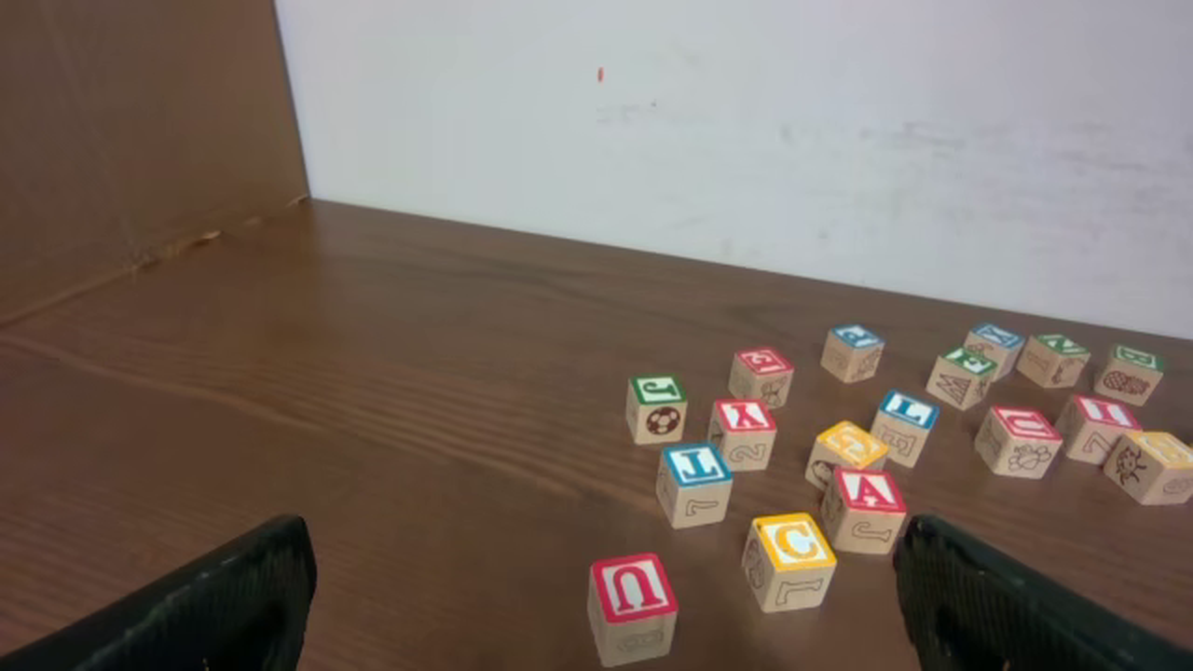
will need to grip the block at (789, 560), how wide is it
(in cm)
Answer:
4.3 centimetres
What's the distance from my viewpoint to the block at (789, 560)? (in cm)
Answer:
26.6 centimetres
